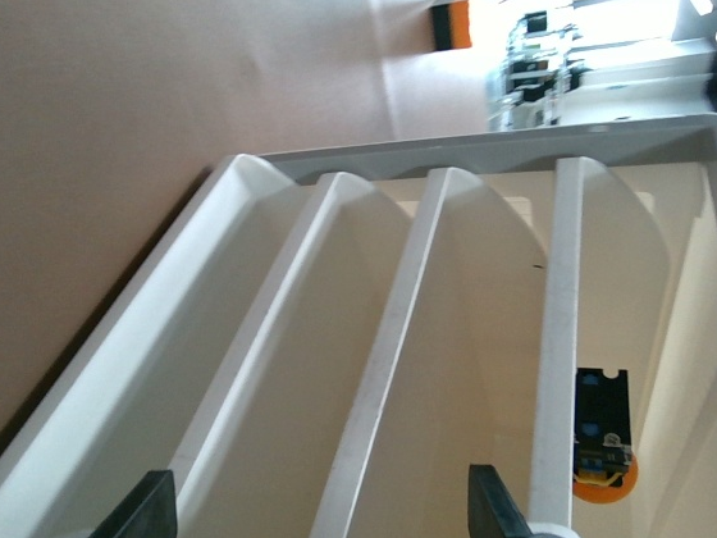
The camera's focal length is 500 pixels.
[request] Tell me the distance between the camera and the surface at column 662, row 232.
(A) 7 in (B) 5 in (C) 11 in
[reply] (C) 11 in
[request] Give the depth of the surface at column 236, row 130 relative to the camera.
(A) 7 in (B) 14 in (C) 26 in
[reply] (B) 14 in
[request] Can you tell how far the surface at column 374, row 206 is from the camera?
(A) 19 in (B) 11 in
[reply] (B) 11 in
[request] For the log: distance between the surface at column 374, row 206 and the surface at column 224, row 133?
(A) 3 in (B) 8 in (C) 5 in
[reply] (C) 5 in
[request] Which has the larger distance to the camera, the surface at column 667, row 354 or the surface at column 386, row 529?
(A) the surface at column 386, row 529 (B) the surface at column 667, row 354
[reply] (B) the surface at column 667, row 354
